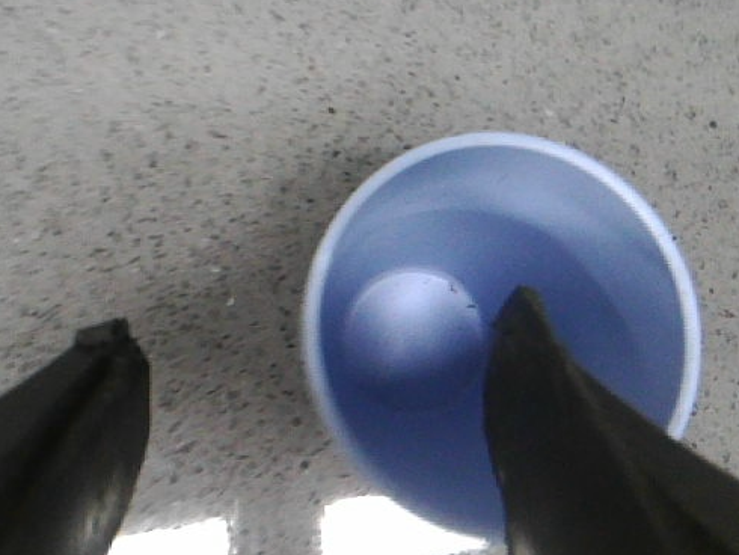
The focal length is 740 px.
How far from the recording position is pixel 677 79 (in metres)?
0.28

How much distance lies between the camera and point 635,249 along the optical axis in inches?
6.24

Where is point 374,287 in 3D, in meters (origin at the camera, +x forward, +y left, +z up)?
(0.252, -0.002, -0.003)

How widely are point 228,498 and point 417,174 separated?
134 millimetres

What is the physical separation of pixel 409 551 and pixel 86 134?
0.571 ft

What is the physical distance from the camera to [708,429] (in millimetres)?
259

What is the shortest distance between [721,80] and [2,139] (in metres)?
0.26

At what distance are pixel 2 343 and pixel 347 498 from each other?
0.400 feet

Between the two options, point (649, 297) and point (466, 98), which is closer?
point (649, 297)

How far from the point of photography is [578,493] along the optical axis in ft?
0.29

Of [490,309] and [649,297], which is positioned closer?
[649,297]

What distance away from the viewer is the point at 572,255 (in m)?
0.18

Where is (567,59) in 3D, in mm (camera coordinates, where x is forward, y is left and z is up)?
(272, -73, 80)

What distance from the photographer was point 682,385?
148mm

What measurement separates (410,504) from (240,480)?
114 mm

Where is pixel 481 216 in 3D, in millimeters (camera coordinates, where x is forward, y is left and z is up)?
(200, -30, 16)

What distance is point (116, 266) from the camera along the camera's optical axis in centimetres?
24.5

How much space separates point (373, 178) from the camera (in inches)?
5.84

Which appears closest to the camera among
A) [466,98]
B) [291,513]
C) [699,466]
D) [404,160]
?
[699,466]

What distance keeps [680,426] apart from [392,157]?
0.14 m

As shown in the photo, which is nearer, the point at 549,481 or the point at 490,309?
the point at 549,481

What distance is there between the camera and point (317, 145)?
25.8cm

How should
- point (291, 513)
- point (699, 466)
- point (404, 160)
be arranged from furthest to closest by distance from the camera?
1. point (291, 513)
2. point (404, 160)
3. point (699, 466)
